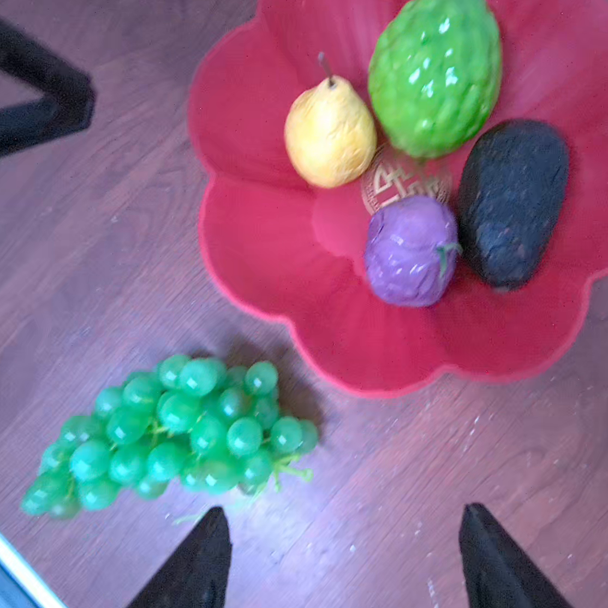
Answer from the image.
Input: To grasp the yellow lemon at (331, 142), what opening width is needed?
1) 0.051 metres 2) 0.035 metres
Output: 1)
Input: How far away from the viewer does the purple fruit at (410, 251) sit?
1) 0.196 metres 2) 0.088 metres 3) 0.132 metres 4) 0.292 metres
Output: 1)
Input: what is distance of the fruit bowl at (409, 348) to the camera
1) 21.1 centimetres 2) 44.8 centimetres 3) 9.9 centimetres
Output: 1)
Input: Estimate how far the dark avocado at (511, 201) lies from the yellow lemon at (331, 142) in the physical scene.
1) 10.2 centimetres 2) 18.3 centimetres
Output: 1)
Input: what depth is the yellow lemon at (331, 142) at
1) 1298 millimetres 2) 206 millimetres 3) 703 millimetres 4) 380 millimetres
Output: 2)
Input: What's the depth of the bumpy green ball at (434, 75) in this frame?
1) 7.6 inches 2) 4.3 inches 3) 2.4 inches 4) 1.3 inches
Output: 1)
